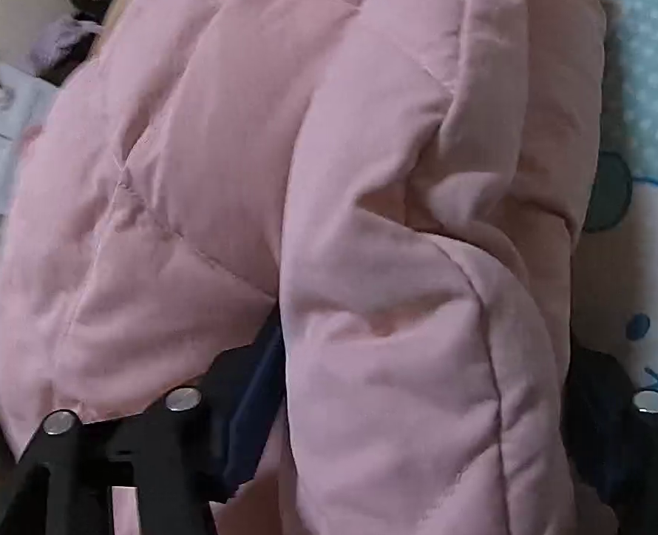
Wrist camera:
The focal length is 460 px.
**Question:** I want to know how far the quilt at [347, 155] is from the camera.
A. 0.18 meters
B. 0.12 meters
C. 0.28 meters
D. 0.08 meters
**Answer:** D

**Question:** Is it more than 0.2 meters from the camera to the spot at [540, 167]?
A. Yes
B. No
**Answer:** B

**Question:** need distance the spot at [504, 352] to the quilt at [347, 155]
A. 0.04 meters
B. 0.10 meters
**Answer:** A

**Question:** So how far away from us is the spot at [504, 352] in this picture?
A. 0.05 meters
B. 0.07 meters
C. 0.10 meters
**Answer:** B

